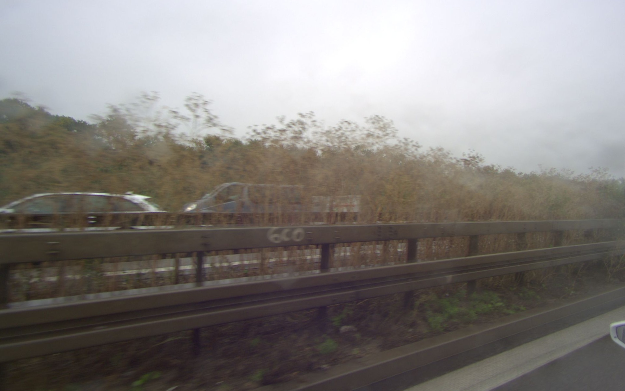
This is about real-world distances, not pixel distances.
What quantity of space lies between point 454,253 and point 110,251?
4.21 metres

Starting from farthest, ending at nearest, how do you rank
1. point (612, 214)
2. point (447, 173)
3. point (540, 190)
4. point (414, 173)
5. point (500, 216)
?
point (612, 214) → point (540, 190) → point (500, 216) → point (447, 173) → point (414, 173)

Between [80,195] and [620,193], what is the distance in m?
9.89

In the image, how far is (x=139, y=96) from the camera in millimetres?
3007

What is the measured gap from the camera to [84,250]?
225 cm

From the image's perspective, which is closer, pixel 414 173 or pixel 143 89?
pixel 143 89

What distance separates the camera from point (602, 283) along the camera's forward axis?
18.7ft

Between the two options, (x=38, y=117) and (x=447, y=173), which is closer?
(x=447, y=173)

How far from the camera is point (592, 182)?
7.95 m

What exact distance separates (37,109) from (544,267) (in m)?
29.0

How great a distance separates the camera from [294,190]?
12.8 ft

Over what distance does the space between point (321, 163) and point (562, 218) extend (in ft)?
16.1

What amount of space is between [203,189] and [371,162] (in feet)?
7.23

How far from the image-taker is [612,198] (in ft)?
24.7

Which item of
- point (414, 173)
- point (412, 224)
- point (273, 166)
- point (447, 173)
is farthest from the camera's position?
point (447, 173)

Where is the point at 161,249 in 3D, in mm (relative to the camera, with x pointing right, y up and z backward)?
(-1213, -396, -2545)

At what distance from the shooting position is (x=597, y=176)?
25.5 ft

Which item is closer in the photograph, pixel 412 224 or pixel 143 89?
pixel 143 89

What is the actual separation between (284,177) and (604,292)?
5.49 meters

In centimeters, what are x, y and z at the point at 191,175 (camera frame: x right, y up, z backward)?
(-122, 22, -318)

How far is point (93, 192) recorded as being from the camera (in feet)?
8.84

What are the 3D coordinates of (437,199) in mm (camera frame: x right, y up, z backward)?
(1924, -21, -5025)

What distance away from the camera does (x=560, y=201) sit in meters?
6.16
